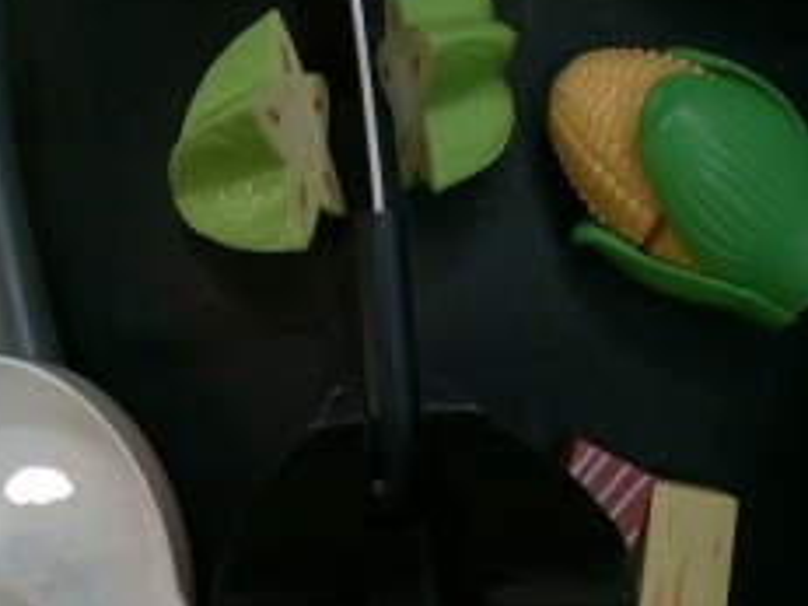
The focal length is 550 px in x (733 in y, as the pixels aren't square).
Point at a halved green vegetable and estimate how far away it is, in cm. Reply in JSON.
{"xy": [250, 166], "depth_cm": 14.5}
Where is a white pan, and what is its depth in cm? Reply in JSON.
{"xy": [47, 523], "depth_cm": 17.0}
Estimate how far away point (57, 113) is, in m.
0.180
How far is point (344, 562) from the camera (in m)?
0.075
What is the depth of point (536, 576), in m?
0.072
